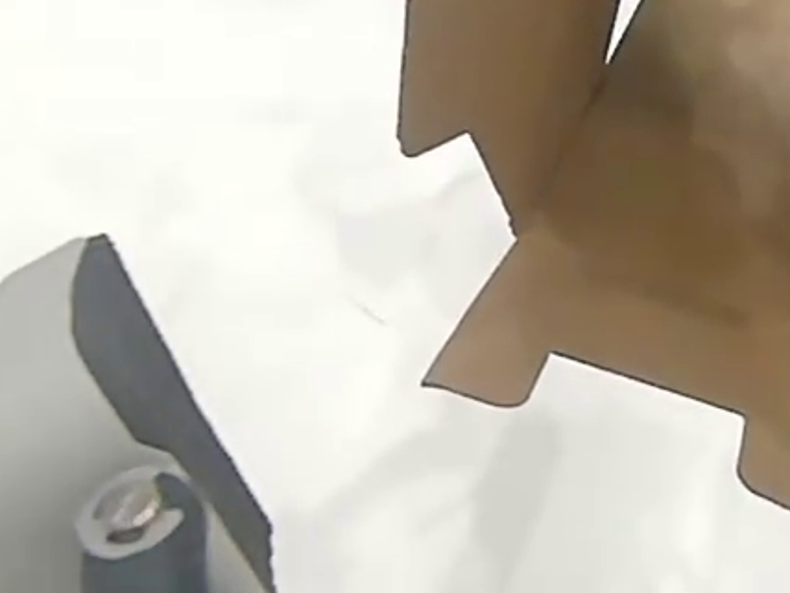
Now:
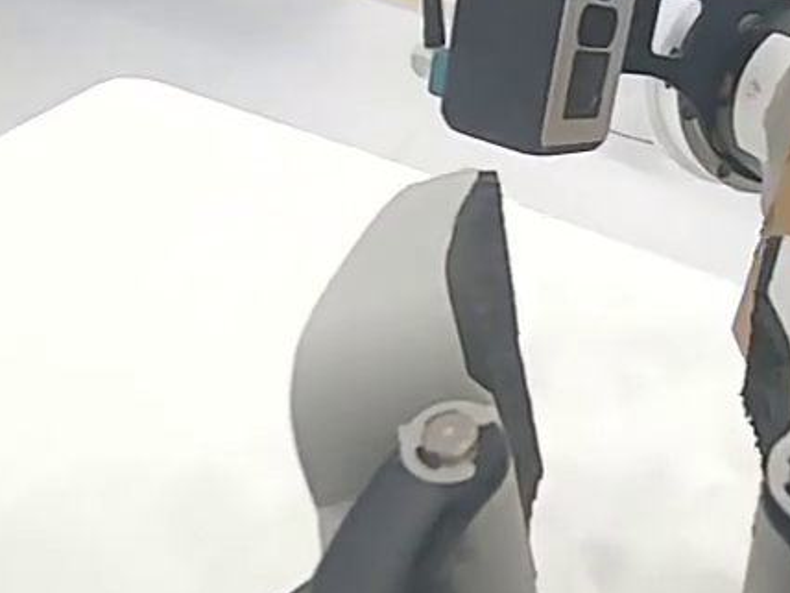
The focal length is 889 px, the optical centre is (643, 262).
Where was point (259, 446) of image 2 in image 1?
[253, 214]
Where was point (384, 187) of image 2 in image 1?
out of view
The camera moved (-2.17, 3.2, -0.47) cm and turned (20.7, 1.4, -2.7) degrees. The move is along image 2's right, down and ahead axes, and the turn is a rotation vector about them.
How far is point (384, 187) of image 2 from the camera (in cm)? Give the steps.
Match in image 1: out of view, so can't triangulate
Depth by eye ≈ 61.3 cm
